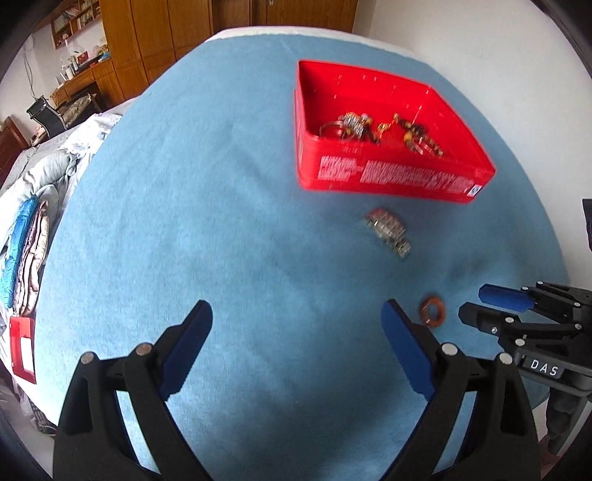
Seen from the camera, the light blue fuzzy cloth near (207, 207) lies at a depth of 21.1 cm.
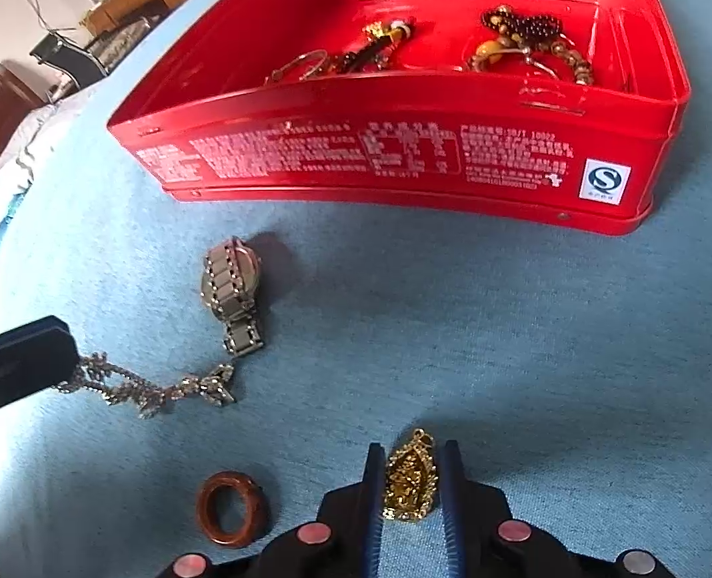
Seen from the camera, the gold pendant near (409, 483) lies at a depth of 11.3 cm.
